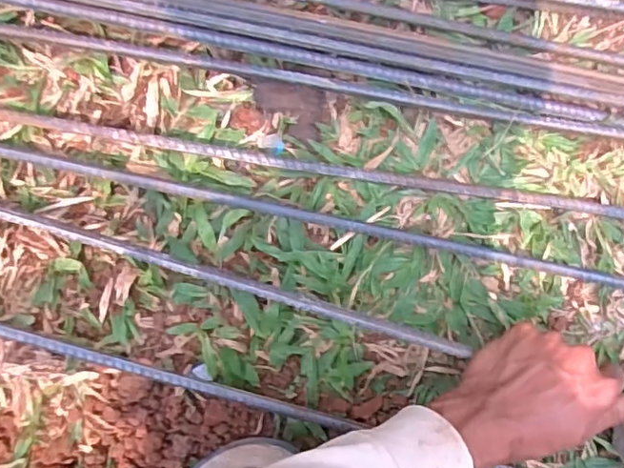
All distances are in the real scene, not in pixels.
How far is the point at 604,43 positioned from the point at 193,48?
1.121ft

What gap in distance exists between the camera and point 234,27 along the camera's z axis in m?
0.446

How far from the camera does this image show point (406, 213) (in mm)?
449

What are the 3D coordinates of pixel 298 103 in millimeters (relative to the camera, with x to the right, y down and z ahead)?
(-8, -104, 460)

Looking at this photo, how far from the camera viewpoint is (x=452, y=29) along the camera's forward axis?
45.2cm

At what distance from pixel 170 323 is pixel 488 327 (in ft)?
0.833

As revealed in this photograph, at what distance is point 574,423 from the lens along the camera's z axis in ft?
1.114

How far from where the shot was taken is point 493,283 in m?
0.439

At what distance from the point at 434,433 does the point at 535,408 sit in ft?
0.234

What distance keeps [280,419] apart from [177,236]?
164mm

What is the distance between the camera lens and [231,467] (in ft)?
1.375

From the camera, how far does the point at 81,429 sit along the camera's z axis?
1.449ft

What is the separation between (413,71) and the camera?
44.9 centimetres

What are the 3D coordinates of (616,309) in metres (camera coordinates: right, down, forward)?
(0.256, 0.063, 0.436)

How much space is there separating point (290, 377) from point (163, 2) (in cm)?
30.1

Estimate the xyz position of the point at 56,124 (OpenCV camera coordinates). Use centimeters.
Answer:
(-18.6, -8.0, 44.6)

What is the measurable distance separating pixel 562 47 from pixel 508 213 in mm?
143

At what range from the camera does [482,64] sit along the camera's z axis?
441 millimetres
